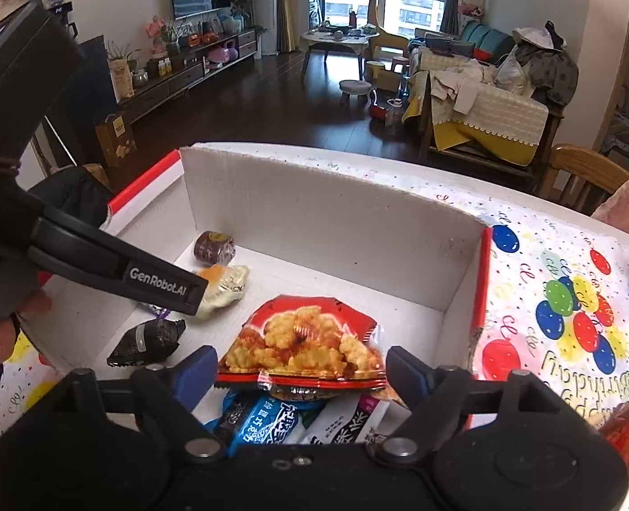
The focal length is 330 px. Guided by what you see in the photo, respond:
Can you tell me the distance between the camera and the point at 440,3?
3246 mm

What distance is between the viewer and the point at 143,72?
2.198 meters

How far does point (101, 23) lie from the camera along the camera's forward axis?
1664 millimetres

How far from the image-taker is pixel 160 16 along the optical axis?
2.245m

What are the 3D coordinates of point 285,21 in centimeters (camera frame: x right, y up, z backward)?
(-35.8, 311.8, -365.5)

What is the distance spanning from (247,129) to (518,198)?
2.082m

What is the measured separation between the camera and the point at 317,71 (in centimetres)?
328.7

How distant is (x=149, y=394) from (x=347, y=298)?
0.242m

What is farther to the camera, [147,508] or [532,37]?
[532,37]

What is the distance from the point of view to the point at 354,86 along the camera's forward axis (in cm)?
248.3

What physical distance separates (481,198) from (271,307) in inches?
14.30

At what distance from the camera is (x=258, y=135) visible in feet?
7.019

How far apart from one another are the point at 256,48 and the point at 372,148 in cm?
270.3

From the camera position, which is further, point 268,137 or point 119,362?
point 268,137

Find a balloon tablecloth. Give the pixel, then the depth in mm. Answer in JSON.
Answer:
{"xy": [579, 309], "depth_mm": 294}

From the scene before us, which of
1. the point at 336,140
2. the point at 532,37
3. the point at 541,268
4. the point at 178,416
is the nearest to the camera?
the point at 178,416

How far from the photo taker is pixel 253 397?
0.652 feet

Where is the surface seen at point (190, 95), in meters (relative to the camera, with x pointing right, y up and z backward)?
(-1.152, 1.534, -2.767)
